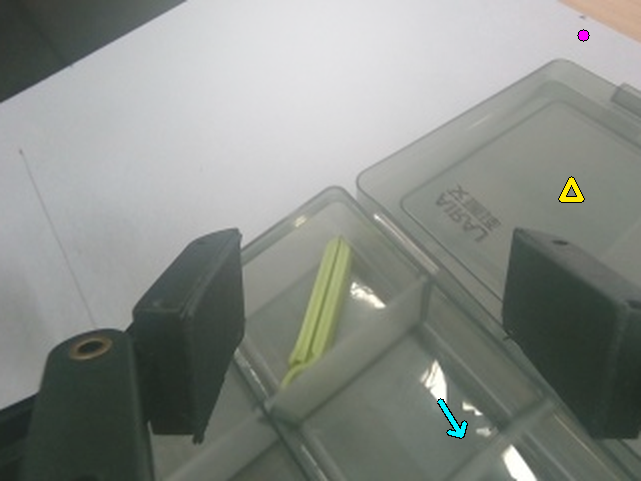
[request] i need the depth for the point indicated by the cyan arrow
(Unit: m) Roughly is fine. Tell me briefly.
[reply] Looks like 0.15 metres.
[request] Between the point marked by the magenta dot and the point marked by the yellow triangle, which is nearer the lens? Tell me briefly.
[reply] The point marked by the yellow triangle, it seems.
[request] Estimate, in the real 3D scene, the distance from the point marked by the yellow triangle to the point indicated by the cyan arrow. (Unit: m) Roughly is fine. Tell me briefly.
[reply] About 0.12 metres apart.
